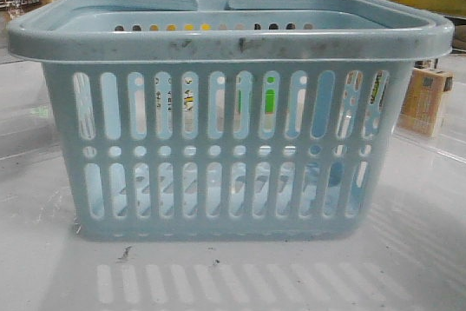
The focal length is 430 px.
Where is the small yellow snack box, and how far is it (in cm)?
(421, 105), 53.9 cm
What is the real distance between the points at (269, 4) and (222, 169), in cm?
23.0
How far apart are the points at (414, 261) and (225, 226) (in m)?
0.15
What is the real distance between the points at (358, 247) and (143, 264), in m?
0.18
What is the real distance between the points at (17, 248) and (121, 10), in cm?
27.0
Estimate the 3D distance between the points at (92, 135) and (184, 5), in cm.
22.0
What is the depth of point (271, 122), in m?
0.31
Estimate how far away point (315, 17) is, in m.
0.47
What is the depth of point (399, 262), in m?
0.34
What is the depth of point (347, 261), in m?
0.34
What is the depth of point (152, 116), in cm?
31.3
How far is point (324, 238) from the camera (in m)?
0.37
